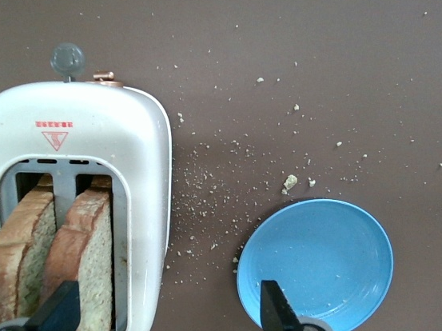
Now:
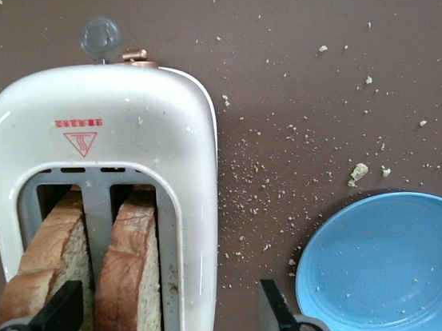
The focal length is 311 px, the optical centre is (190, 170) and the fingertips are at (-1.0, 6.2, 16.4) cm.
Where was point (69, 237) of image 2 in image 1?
[38, 219]
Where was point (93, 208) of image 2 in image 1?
[61, 192]
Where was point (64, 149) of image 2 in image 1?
[41, 144]
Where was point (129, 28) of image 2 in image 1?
[100, 53]
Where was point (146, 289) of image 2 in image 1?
[91, 261]
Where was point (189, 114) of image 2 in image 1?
[141, 122]
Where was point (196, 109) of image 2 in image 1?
[147, 119]
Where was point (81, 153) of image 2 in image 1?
[55, 147]
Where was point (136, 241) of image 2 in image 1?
[85, 222]
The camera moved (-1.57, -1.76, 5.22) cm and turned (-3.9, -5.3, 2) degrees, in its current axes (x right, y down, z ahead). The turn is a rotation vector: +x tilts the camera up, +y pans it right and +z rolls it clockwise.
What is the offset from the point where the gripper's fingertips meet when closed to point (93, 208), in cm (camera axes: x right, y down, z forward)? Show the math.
Match in image 1: (61, 192)
Lens distortion: small
With the camera's turn undone = (61, 192) rotated by (3.9, 5.3, -2) degrees = (94, 174)
Shift in y = 174 - 208 = -34 px
Pixels from centre = 174 - 170 = 4 px
Depth = (focal length × move down - pixels from centre × move ahead) / shift = (311 × (-1.76) - 4 × 5.22) / (-34) = (-547.36 - 20.88) / (-34) = -568.24 / (-34) = 16.7 cm
Right of the camera = (x - centre x) × depth / focal length = (93 - 190) × 16.7 / 311 = -5.2 cm
Down from the camera = (y - centre y) × depth / focal length = (208 - 170) × 16.7 / 311 = 2.0 cm
Offset = (right, down, depth) - fingertips = (-5.2, 2.0, 16.7) - (-1.0, 6.2, 16.4) = (-4.2, -4.2, 0.3) cm
Between the fingers? no
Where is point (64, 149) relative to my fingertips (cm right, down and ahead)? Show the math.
Match in image 1: (41, 144)
Lens distortion: small
With the camera's turn undone = (41, 144) rotated by (3.9, 5.3, -2) degrees = (73, 129)
Shift in y = 129 - 149 = -20 px
Pixels from centre = 129 - 170 = -41 px
Depth = (focal length × move down - pixels from centre × move ahead) / shift = (311 × (-1.76) - (-41) × 5.22) / (-20) = (-547.36 - (-214.02)) / (-20) = -333.34 / (-20) = 16.7 cm
Right of the camera = (x - centre x) × depth / focal length = (64 - 190) × 16.7 / 311 = -6.8 cm
Down from the camera = (y - centre y) × depth / focal length = (149 - 170) × 16.7 / 311 = -1.1 cm
Offset = (right, down, depth) - fingertips = (-6.8, -1.1, 16.7) - (-1.0, 6.2, 16.4) = (-5.8, -7.3, 0.3) cm
Between the fingers? no
